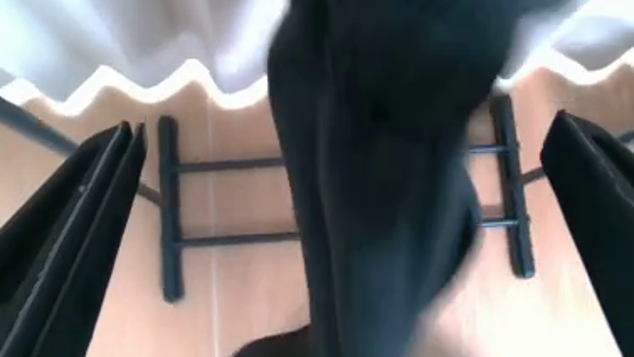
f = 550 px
Looking through the camera, the spot at pixel 237,83 is about 4 feet away.
The 3D distance between the spot at pixel 237,83 and the spot at pixel 542,218 comes to 3 feet.
The distance between the lens and the spot at pixel 69,26 is 3 feet.
The spot at pixel 64,127 has a depth from the camera of 4 feet.
In this image, the depth of the spot at pixel 19,159 is roughly 4 feet.
The camera depth at the spot at pixel 542,218 is 4 feet.
Measured from the camera, the spot at pixel 155,181 is 4 feet away.
